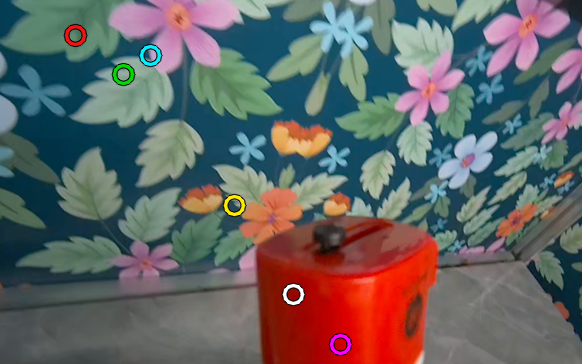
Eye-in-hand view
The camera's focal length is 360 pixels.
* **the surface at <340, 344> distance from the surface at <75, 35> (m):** 0.27
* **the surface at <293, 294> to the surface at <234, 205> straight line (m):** 0.34
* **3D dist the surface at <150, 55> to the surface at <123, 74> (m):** 0.02
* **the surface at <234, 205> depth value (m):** 0.39
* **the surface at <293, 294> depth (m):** 0.06
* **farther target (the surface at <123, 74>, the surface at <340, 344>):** surface at <123, 74>
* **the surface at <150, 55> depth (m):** 0.28
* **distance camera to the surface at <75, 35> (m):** 0.26
